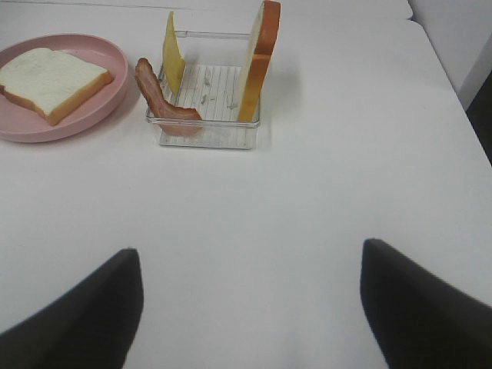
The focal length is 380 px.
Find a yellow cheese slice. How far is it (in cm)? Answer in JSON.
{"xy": [173, 61], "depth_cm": 53.1}
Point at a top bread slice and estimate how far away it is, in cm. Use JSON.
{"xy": [50, 82], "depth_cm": 50.6}
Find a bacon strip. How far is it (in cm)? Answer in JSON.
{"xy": [147, 82], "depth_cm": 43.9}
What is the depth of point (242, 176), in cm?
44.9
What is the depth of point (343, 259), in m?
0.382
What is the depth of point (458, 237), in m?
0.402
